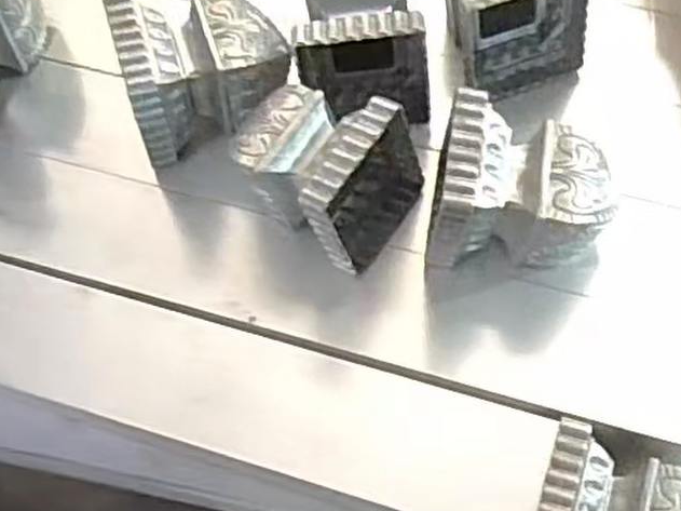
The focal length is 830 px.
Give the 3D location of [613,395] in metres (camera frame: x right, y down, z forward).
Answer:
(0.241, 0.124, 0.707)

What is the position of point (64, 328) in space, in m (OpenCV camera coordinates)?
(-0.227, 0.062, 0.704)

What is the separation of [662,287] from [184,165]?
1.418ft

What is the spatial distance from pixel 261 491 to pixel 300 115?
349 millimetres

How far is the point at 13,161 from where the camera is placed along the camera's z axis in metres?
0.891

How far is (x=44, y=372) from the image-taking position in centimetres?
69.4

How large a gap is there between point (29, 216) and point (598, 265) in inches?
22.13

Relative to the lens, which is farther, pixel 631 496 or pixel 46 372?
pixel 46 372

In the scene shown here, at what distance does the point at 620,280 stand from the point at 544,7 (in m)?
0.252

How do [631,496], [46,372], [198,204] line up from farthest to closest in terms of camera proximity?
1. [198,204]
2. [46,372]
3. [631,496]

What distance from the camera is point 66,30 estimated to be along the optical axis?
0.859m

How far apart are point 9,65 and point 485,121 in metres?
0.460

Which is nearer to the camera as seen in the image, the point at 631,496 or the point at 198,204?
the point at 631,496

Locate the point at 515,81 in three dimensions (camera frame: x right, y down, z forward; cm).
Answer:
(15.8, -15.5, 74.3)

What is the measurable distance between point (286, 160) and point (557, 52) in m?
0.276

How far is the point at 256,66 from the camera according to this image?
709 mm

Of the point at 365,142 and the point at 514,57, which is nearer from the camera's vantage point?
the point at 365,142

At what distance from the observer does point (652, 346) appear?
27.16 inches

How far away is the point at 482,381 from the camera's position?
734mm

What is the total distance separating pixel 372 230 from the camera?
698 millimetres

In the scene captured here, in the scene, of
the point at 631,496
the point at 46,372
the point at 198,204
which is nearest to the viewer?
the point at 631,496

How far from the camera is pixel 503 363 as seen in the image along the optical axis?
73.2cm

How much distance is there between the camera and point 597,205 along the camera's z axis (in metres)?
0.616
